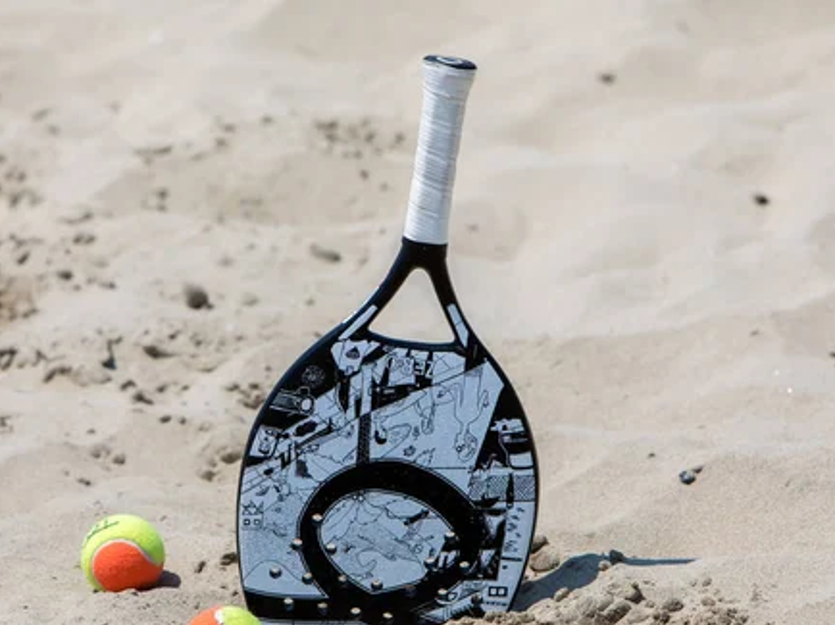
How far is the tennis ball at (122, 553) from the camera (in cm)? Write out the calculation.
Edge pixels: (80, 554), (165, 554)
Real size ≈ 14.7 cm
Size in pixels = 165 - 80 = 85 px
Focal length ≈ 1450 px
Distance = focal length × real size / size in pixels = 1450 × 14.7 / 85 = 250.8 cm
